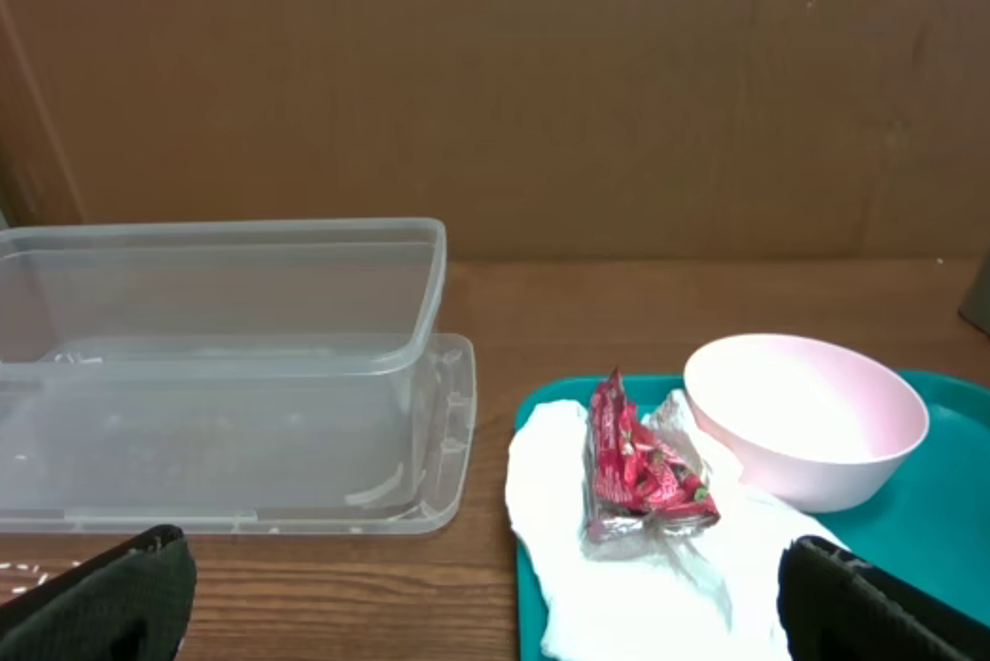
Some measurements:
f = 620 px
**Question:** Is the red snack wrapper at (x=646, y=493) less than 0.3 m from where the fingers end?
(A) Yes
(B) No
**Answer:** A

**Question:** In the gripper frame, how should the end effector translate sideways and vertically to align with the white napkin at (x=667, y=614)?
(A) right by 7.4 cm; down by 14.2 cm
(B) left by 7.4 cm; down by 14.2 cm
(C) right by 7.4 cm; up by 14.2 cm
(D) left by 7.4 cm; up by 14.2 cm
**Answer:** A

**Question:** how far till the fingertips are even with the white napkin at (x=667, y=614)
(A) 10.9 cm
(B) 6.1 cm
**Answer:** A

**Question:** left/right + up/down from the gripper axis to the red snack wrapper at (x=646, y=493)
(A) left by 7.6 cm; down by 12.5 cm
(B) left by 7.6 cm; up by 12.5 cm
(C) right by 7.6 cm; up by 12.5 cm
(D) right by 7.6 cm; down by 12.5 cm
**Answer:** D

